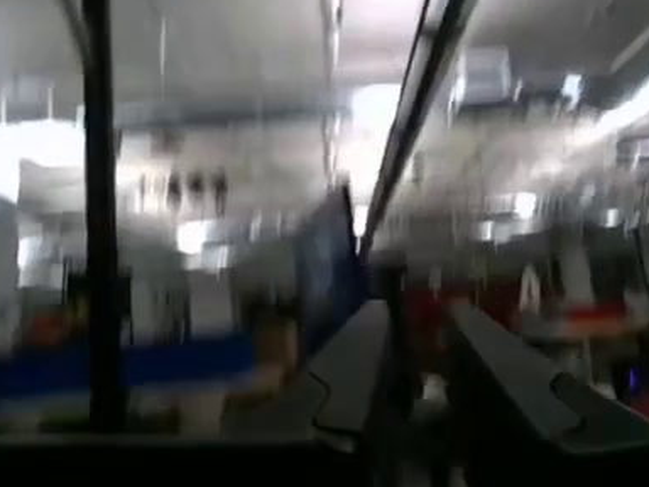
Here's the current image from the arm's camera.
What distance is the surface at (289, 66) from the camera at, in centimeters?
About 266.3 centimeters
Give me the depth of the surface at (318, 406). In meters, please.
About 0.064 meters
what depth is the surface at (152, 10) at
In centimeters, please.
About 226.1 centimeters
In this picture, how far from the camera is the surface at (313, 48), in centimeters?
About 254.8 centimeters
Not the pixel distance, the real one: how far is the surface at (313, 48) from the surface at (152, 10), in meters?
About 0.712 meters
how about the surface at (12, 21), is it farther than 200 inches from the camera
No
